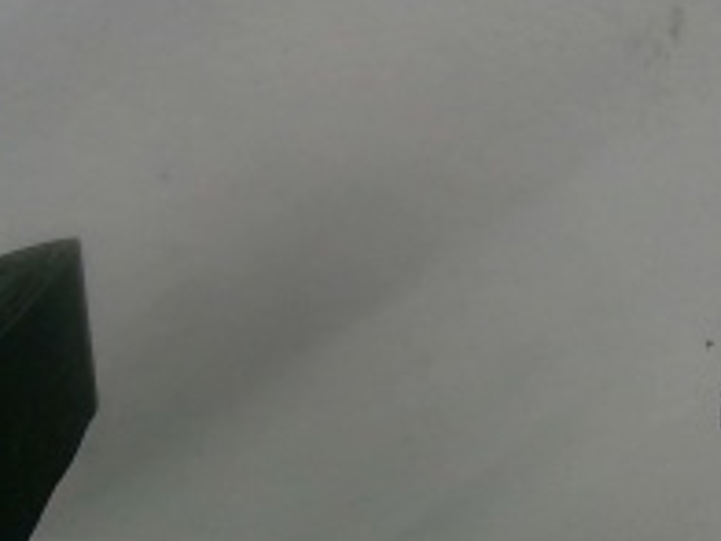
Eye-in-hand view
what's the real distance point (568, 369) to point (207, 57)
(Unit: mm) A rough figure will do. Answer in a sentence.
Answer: The actual distance between point (568, 369) and point (207, 57) is close to 101 mm.
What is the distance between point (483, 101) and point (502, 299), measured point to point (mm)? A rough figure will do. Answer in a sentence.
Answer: The estimated distance from point (502, 299) to point (483, 101) is 42 mm.
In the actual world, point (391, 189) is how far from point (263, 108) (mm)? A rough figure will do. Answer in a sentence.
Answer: distance from point (391, 189) to point (263, 108) is roughly 31 mm
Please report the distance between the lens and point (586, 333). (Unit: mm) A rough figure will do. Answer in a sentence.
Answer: From where the picture was taken, point (586, 333) is about 176 mm away.
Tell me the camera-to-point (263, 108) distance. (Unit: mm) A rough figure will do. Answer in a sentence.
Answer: In camera coordinates, point (263, 108) has a depth of 158 mm.
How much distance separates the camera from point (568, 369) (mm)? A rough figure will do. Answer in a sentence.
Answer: The distance from the camera to point (568, 369) is 177 mm.
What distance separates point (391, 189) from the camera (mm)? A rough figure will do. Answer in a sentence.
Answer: Looking through the camera, point (391, 189) is about 165 mm away.
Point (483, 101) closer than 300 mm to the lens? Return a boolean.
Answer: true
